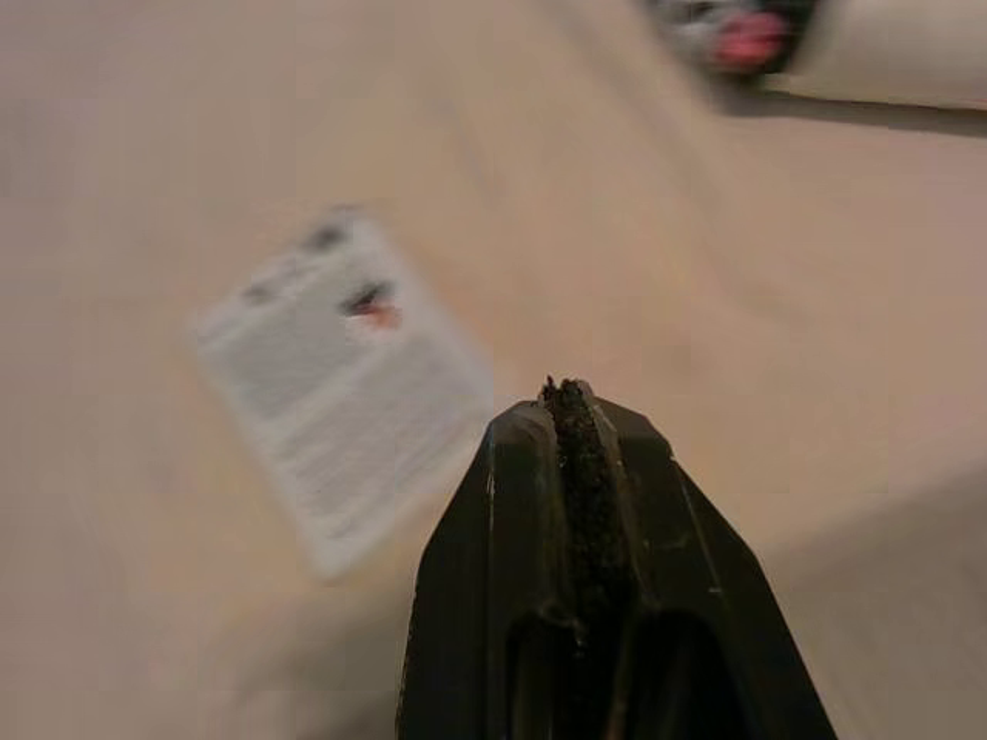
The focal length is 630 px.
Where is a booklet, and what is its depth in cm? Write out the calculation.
Pixel: (340, 378)
Edges: (259, 456), (442, 307)
Size in pixels = √((442 − 259)² + (456 − 307)²) = 236 px
Physical size ≈ 12.2 cm
Distance from the camera = focal length × physical size ÷ size in pixels = 630 × 12.2 ÷ 236 = 32.6 cm
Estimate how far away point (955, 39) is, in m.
0.315
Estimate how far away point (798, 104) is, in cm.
37.5
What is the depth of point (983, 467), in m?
0.287
